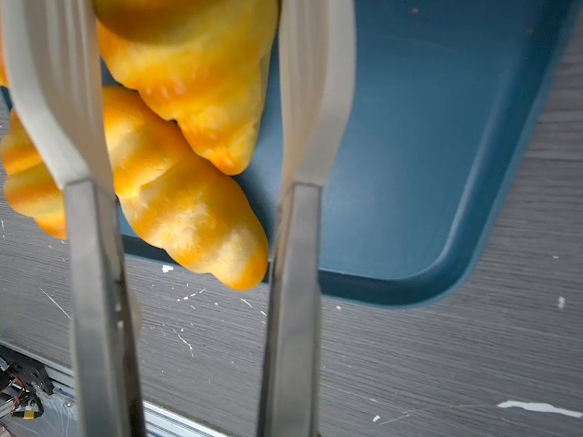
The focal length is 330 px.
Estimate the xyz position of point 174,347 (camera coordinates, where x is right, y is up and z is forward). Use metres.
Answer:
(-0.108, -0.112, 0.281)

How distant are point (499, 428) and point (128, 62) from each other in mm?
280

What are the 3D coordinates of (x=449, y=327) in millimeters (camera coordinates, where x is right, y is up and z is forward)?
(82, -56, 207)

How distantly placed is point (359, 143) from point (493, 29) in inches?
2.12

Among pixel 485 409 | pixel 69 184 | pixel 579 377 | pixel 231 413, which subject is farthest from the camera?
pixel 231 413

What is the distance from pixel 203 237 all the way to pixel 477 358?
0.166 m

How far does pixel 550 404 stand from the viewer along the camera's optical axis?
21.9 centimetres

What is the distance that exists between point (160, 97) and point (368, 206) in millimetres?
110

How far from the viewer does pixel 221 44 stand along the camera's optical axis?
103 mm

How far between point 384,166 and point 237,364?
0.193 metres

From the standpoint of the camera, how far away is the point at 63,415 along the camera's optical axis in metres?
0.431

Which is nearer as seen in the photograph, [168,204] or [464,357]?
[168,204]

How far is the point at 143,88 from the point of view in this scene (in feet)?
0.375

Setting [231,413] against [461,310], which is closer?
[461,310]

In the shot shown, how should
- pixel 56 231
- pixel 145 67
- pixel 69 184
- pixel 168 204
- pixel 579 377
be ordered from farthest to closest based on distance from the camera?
pixel 579 377, pixel 56 231, pixel 168 204, pixel 145 67, pixel 69 184

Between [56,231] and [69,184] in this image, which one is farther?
[56,231]

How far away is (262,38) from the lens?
4.34 inches

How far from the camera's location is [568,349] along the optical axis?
0.200 m

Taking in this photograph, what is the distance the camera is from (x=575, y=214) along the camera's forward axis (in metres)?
0.167

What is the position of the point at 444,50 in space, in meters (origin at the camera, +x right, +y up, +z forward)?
(0.053, 0.058, 0.141)

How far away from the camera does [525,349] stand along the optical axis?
0.205m

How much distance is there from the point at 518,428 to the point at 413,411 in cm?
5.3

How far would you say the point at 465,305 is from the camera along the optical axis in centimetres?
19.9
